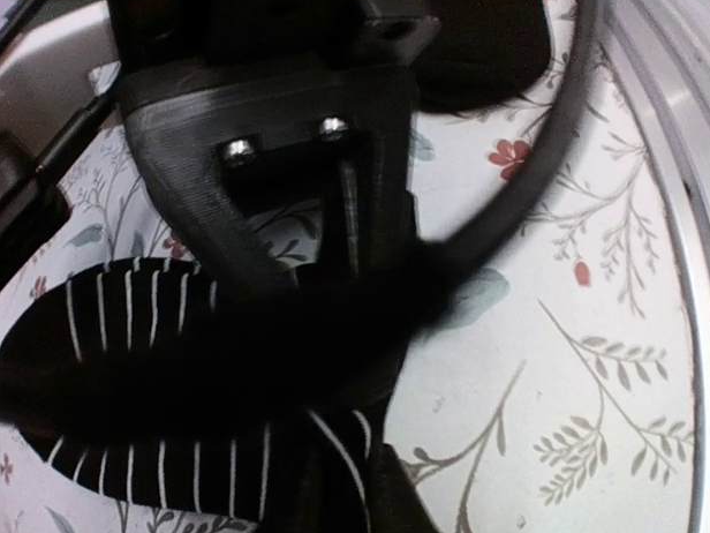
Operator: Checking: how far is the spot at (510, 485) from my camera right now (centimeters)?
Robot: Around 9 cm.
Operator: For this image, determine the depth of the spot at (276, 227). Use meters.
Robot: Around 0.14 m.
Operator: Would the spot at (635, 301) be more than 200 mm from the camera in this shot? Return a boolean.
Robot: False
